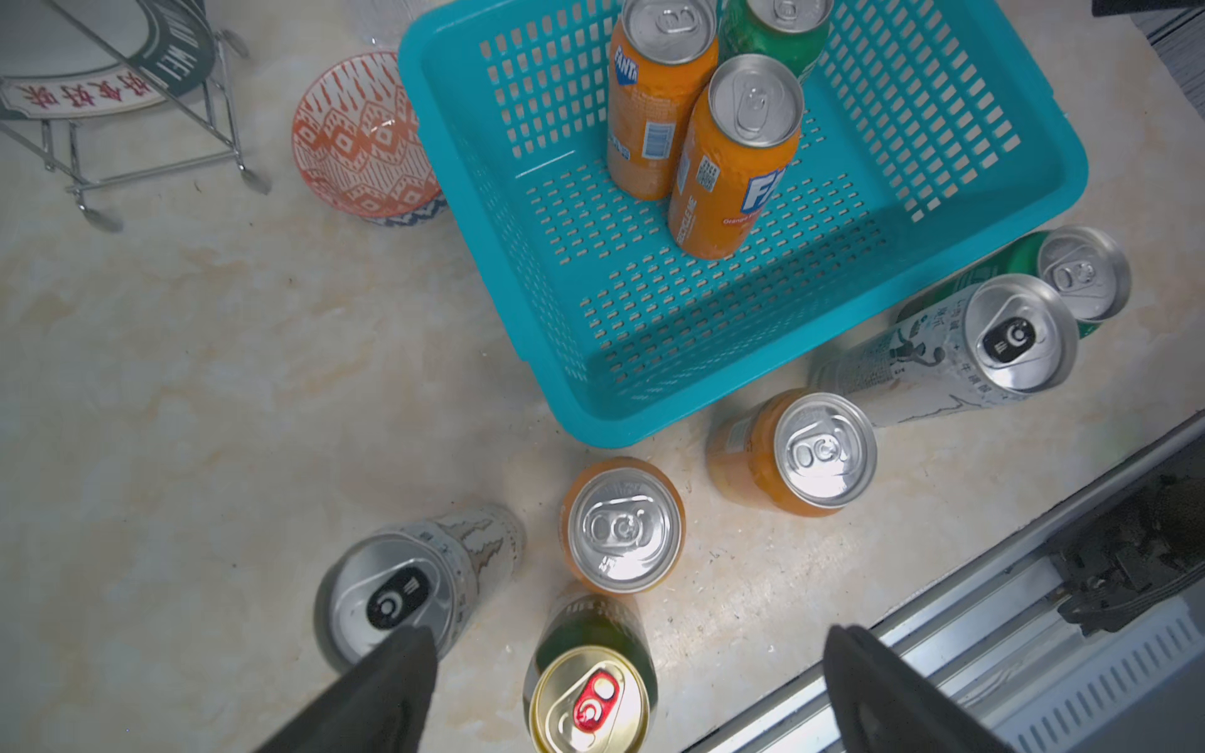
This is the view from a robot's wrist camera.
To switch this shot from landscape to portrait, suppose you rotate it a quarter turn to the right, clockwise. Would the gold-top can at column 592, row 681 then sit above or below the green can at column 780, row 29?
above

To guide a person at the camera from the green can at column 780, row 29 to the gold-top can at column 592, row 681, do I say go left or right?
left

